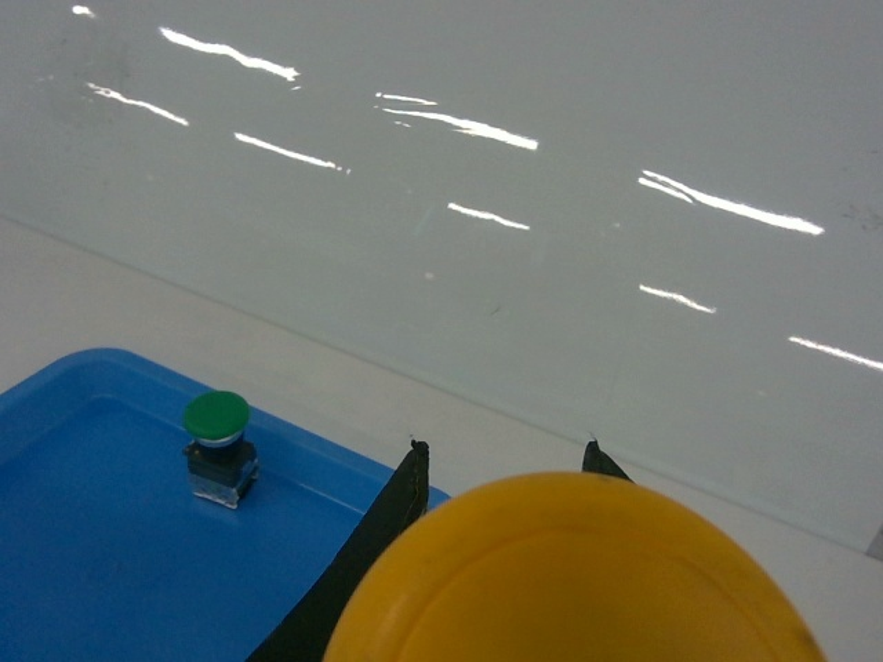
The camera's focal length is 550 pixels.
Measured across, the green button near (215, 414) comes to 1.4 in.
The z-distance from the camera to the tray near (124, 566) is 12.7 in.
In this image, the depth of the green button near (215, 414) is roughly 12.9 in.
